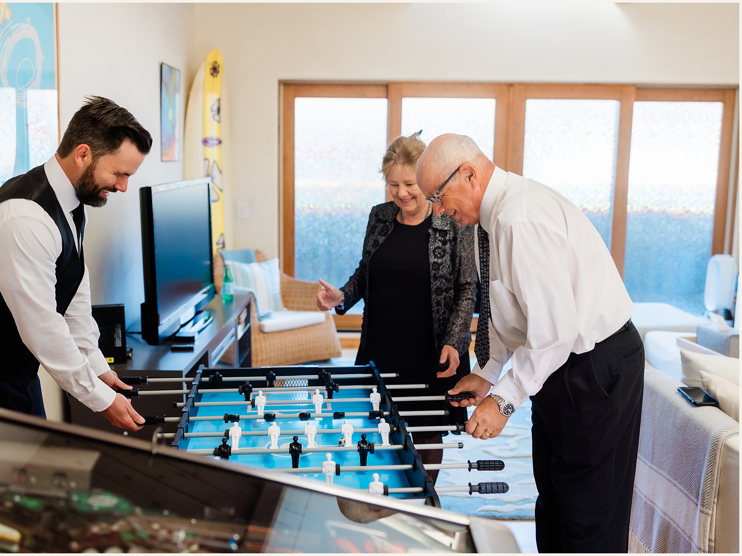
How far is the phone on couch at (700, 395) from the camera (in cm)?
209.8
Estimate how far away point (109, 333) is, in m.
2.424
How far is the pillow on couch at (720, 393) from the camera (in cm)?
207.0
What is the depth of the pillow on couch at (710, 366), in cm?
234.0
